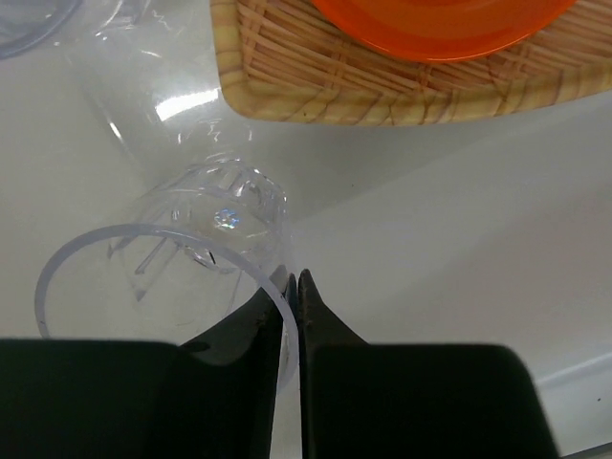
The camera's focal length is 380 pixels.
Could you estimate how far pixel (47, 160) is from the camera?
Roughly 194 mm.
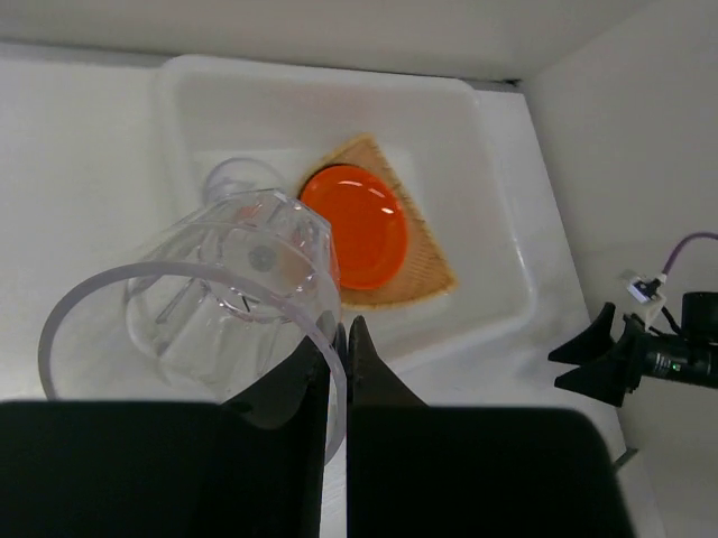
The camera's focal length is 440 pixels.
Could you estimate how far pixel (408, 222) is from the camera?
Roughly 574 mm.
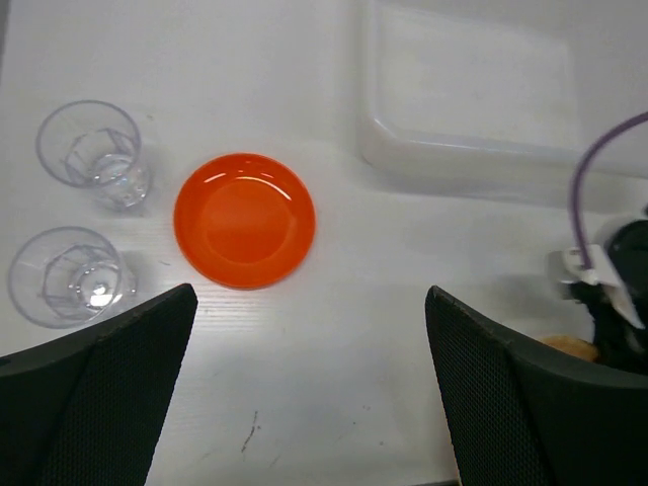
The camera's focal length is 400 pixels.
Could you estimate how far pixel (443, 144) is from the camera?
Roughly 376 mm.
